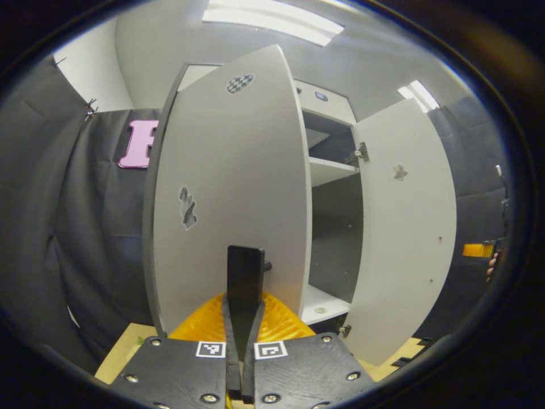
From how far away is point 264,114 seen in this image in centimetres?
17.0

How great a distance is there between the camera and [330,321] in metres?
0.50

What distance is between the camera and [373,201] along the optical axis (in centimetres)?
42.1

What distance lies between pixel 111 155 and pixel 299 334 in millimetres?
973

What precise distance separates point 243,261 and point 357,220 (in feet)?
1.46

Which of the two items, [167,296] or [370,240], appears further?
[370,240]

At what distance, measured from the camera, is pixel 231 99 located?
19.9cm

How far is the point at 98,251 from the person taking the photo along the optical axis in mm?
474

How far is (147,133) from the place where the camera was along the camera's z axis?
0.68 m

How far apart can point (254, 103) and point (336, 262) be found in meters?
0.56

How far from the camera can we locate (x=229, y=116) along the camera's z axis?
0.20 meters

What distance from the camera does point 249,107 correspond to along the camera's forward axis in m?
0.18

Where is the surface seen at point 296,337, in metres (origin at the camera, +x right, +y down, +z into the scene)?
(0.018, 0.082, 0.074)

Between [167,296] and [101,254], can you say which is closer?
[167,296]

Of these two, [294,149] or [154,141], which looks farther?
[154,141]

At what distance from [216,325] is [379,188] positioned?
459 millimetres

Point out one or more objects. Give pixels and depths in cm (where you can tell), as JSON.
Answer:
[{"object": "checkered sticker", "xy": [239, 83], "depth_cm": 19.6}, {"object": "darker sticker", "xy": [187, 207], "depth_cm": 21.1}, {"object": "small sticker", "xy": [397, 171]}, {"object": "metal hinge", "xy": [359, 153], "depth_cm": 45.5}]

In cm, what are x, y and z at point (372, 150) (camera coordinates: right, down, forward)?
(27.5, -16.1, 41.7)
